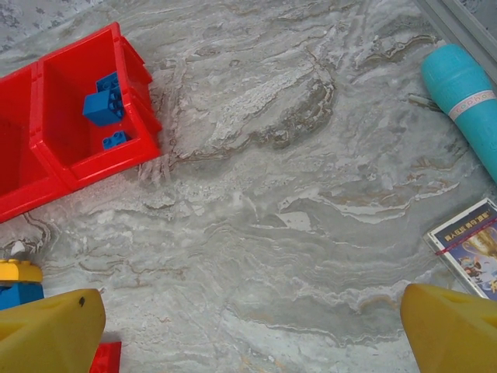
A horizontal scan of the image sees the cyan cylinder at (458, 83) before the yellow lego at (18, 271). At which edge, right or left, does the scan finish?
left
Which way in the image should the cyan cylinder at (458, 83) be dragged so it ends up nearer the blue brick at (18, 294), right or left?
left
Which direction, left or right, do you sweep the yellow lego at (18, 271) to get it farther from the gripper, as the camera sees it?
left
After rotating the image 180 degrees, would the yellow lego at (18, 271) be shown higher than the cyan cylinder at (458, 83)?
yes
